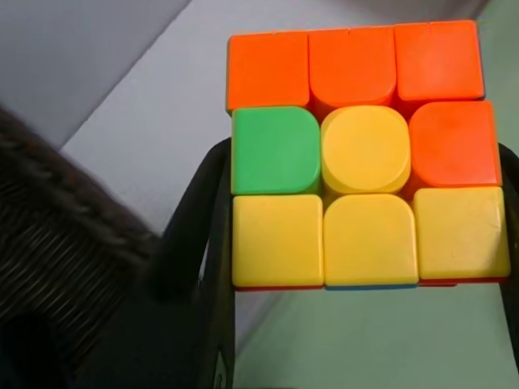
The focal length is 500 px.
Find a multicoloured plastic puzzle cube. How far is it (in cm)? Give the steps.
Location: (367, 176)
Edges: (231, 166), (497, 149)
Size in pixels = √((497 − 231)² + (166 − 149)²) = 267 px
Actual size ≈ 5.9 cm
Depth = focal length × actual size / size in pixels = 500 × 5.9 / 267 = 11.0 cm
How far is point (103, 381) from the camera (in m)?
0.070
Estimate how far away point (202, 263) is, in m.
0.094
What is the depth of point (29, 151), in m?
0.204
